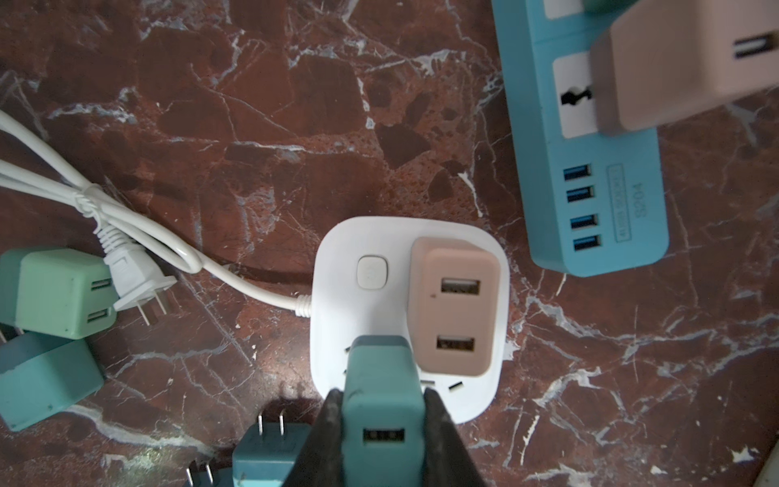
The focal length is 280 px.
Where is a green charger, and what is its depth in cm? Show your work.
Pixel: (58, 293)
Opposite edges: (59, 247), (59, 336)
Apparent size = 336 - 247 = 89 px
True size ≈ 4.7 cm
Depth = focal length * true size / apparent size = 280 * 4.7 / 89 = 14.8 cm
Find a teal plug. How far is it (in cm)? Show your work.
Pixel: (382, 410)
Opposite edges: (341, 411), (425, 411)
Apparent size = 425 - 341 = 84 px
True size ≈ 2.3 cm
Depth = focal length * true size / apparent size = 280 * 2.3 / 84 = 7.7 cm
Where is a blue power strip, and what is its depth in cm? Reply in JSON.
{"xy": [590, 178], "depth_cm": 12.7}
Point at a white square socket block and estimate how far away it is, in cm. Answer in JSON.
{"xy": [353, 311], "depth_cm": 13.8}
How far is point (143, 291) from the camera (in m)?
0.159
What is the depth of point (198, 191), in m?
0.167
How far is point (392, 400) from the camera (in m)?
0.077
